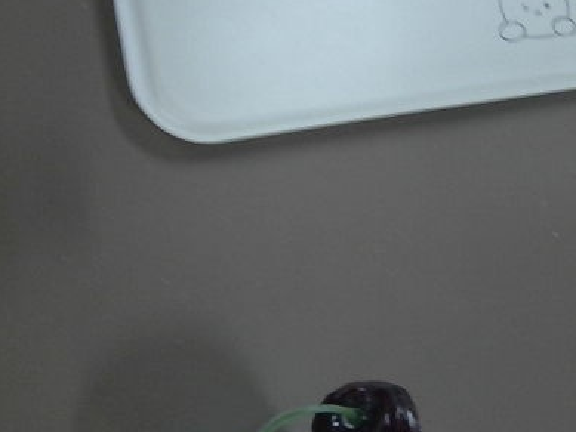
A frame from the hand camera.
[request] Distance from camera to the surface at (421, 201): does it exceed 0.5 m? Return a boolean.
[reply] false
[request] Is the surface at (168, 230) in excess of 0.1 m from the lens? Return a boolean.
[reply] true
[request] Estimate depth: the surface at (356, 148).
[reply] about 0.352 m
